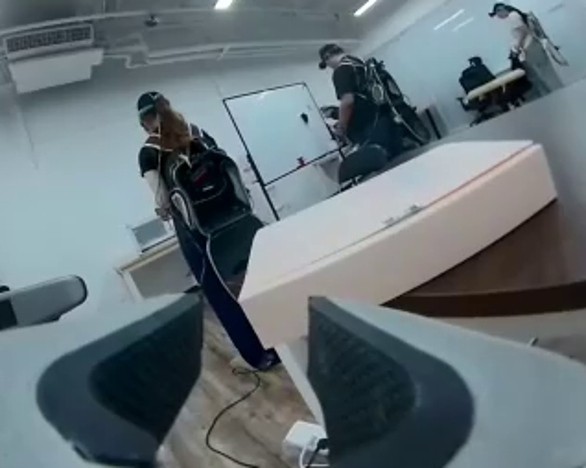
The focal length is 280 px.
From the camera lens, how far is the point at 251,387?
4.588 ft

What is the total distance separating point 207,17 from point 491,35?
15.880 feet

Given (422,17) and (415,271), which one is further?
(422,17)

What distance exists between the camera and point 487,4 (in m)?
3.277

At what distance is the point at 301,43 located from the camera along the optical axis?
4026 millimetres

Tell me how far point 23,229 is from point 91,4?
2630mm

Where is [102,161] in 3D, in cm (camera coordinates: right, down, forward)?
(-220.2, -74.8, 269.7)

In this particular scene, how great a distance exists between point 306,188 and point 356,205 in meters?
4.125

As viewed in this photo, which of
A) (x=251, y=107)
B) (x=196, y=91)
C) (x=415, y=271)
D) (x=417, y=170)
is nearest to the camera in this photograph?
(x=415, y=271)

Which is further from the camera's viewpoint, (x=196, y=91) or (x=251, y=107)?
(x=196, y=91)

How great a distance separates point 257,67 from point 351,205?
4667 mm

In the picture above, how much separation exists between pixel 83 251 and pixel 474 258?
335.5 cm

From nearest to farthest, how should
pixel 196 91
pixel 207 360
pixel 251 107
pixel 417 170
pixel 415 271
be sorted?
pixel 415 271 → pixel 417 170 → pixel 207 360 → pixel 251 107 → pixel 196 91

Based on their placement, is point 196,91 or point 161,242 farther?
point 196,91

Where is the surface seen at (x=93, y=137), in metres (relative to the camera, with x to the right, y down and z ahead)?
(-2.339, -1.029, 2.618)

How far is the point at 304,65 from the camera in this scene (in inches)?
187.32

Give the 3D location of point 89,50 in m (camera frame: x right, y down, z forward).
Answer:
(-2.091, -1.785, 1.970)

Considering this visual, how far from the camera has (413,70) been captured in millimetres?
4783

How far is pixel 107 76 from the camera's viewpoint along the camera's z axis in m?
2.676

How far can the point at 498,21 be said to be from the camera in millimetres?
3335

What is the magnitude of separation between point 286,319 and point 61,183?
3.361 m

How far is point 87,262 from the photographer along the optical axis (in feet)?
8.547

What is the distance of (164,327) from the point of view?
81mm
